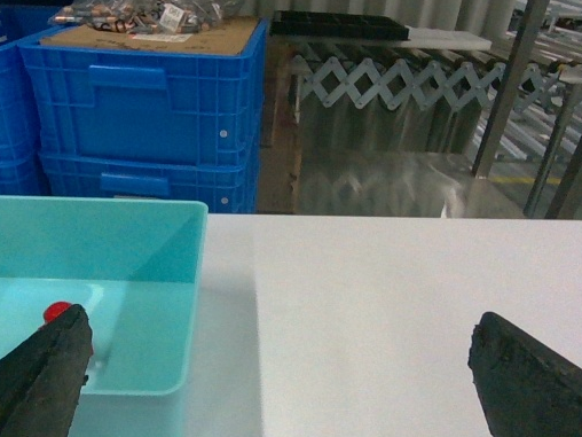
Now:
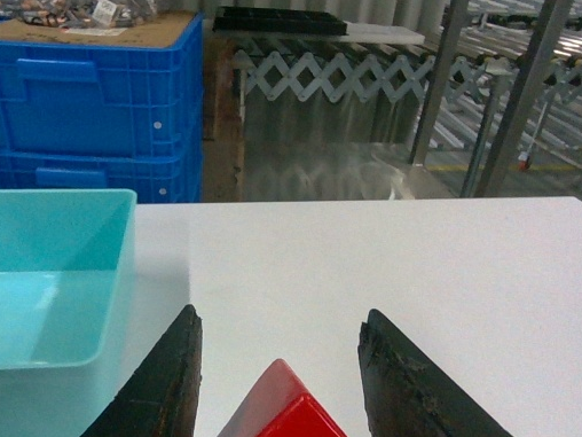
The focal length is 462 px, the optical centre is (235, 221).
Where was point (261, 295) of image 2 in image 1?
[332, 316]
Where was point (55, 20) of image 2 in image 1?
[123, 25]
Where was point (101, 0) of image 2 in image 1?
[168, 6]
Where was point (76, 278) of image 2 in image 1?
[143, 289]
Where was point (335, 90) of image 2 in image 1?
[394, 97]
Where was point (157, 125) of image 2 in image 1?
[223, 134]
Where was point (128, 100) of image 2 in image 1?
[196, 107]
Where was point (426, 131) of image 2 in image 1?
[492, 143]
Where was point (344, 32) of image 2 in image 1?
[405, 37]
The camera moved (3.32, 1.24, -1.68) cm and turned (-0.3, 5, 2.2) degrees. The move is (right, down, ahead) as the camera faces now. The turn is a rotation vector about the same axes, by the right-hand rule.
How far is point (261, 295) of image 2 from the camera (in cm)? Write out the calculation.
Same point in image 1: (332, 316)
Lens distortion: small
With the camera's turn undone = (332, 316) rotated by (0.3, -5, -2.2) degrees = (294, 309)
Parallax in x = 294 - 261 = 33 px
Pixels from centre = 294 - 235 = 59 px
Depth = (focal length * move right - pixels from centre * move ahead) / parallax = (462 * 3.32 - 59 * (-1.68)) / 33 = (1533.84 - (-99.12)) / 33 = 1632.96 / 33 = 49.5 cm
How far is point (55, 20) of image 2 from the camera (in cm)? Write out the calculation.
Same point in image 1: (123, 25)
Lens distortion: small
With the camera's turn undone = (123, 25) rotated by (0.3, -5, -2.2) degrees = (71, 22)
Parallax in x = 71 - 55 = 16 px
Pixels from centre = 71 - 235 = -164 px
Depth = (focal length * move right - pixels from centre * move ahead) / parallax = (462 * 3.32 - (-164) * (-1.68)) / 16 = (1533.84 - 275.52) / 16 = 1258.32 / 16 = 78.6 cm
